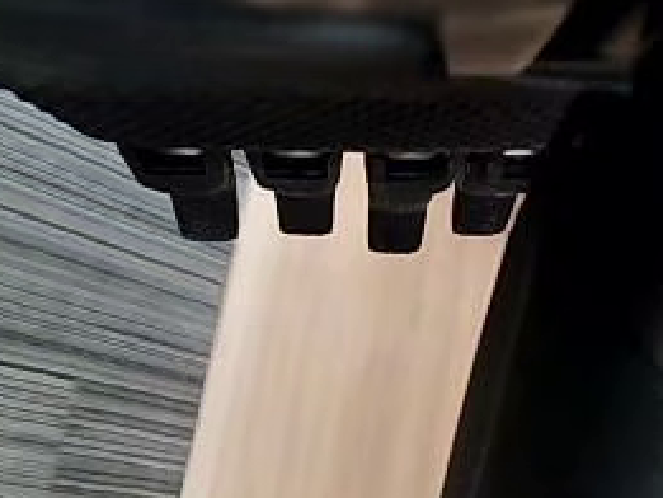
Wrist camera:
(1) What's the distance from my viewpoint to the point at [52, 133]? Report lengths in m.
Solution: 0.667 meters
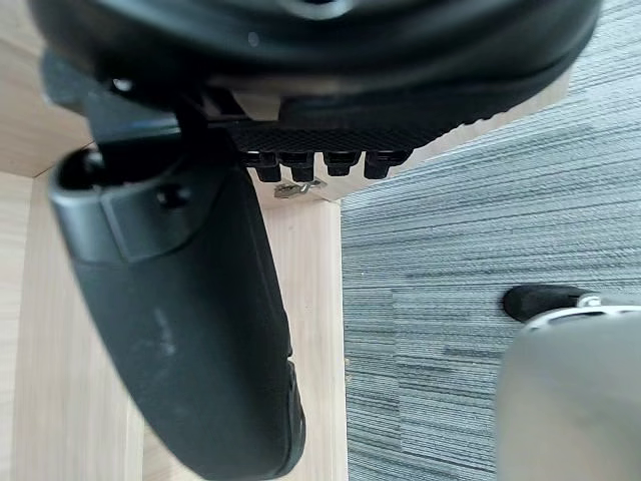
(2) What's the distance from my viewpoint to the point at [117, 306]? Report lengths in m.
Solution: 0.047 meters
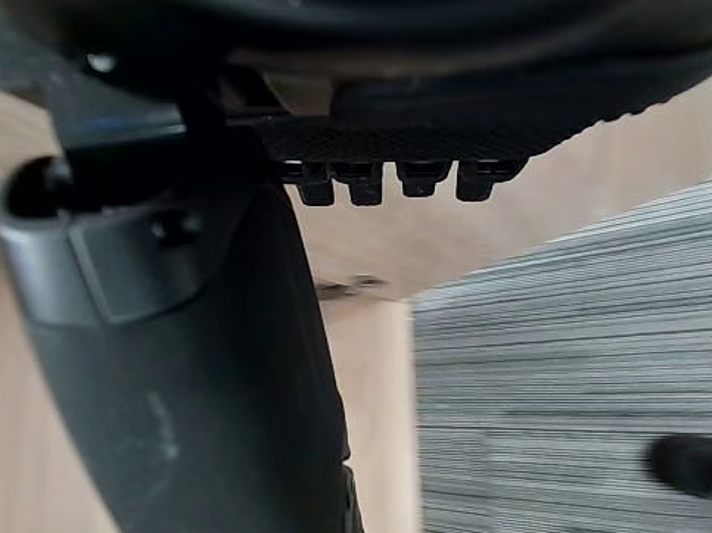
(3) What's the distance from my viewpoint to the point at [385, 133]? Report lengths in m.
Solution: 0.066 meters
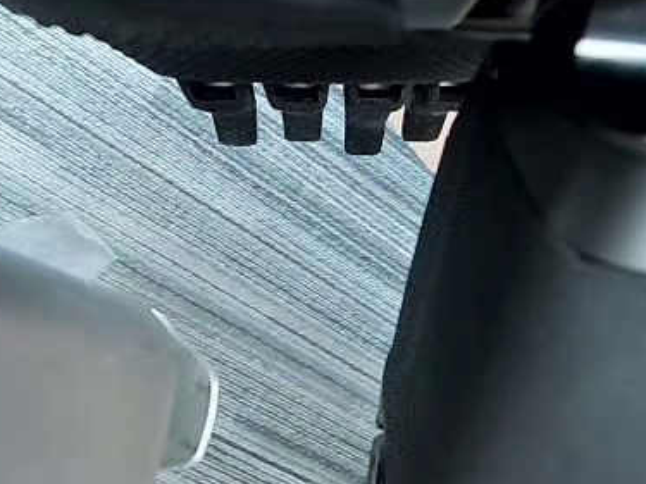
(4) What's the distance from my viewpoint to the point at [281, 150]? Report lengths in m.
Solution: 0.551 meters
